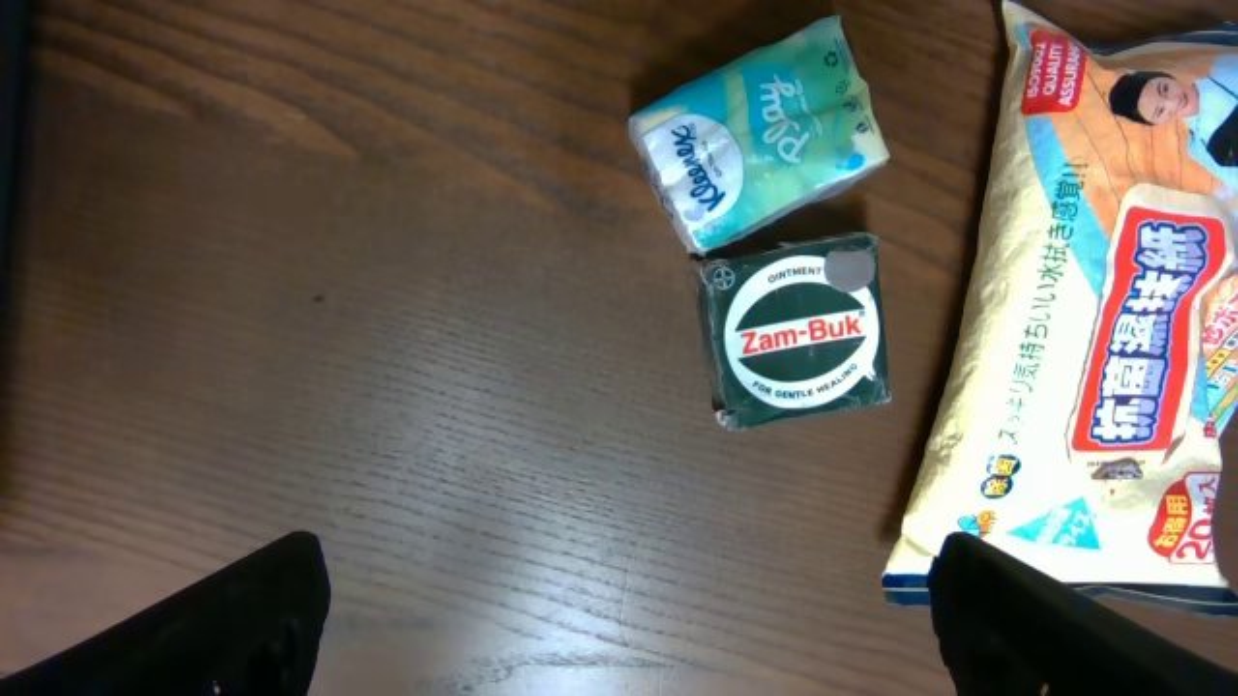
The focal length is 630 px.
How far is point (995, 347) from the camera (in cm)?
21.6
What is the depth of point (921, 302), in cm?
24.9
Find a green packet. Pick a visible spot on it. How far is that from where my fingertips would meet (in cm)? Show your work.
Where the fingertips would meet: pixel (618, 571), depth ≈ 9.5 cm
Green packet: pixel (759, 138), depth ≈ 20.3 cm
Ahead = object depth − fingertip depth = 20.3 − 9.5 = 10.8 cm
Right of the fingertips ≈ 4.5 cm
Down from the fingertips ≈ -10.2 cm
Total distance = √(ahead² + right² + down²) = √(10.8² + 4.5² + (-10.2)²) = 15.5 cm
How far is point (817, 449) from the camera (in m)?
0.26
